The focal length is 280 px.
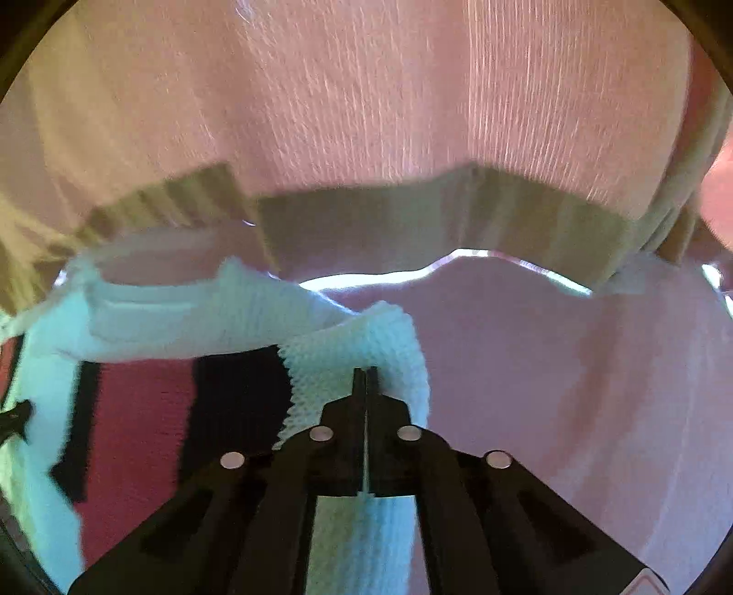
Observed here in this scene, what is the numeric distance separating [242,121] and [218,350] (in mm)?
129

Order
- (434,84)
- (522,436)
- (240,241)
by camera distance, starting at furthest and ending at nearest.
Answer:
1. (240,241)
2. (522,436)
3. (434,84)

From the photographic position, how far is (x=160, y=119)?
136 millimetres

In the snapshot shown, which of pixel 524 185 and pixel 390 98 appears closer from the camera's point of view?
pixel 390 98

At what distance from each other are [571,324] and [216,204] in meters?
0.30

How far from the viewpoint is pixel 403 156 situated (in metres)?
0.13

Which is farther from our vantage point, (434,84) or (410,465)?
(434,84)

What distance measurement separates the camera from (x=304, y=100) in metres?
0.10

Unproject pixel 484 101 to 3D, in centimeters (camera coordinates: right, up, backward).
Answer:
(6.1, 10.8, -10.9)

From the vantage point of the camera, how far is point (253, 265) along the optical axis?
21.4cm

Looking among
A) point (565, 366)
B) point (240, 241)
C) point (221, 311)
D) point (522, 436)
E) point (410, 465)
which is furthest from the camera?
point (240, 241)

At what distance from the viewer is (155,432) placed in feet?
0.40

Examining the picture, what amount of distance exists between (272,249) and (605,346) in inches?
9.30

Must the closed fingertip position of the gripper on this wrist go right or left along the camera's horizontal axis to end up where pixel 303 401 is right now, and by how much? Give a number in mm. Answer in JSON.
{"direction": "left", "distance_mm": 32}

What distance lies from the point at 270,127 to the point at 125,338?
19.8 cm

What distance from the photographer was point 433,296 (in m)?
0.18

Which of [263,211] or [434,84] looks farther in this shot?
[263,211]

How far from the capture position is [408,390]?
0.407 ft

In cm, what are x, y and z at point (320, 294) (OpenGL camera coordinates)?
(-2.9, 0.9, -17.5)

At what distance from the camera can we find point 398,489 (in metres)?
0.07

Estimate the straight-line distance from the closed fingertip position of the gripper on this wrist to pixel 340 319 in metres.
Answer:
0.04

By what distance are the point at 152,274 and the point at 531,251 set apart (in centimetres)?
33.0

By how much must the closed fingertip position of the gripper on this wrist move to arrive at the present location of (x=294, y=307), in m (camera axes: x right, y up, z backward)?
(-0.044, 0.037, -0.034)

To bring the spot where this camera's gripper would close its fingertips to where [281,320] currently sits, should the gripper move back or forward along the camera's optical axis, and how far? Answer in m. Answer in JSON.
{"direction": "forward", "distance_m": 0.029}

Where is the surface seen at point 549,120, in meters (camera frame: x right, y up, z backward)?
(0.097, 0.101, -0.103)

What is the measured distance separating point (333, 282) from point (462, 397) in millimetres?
112

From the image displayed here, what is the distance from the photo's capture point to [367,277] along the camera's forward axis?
0.19m
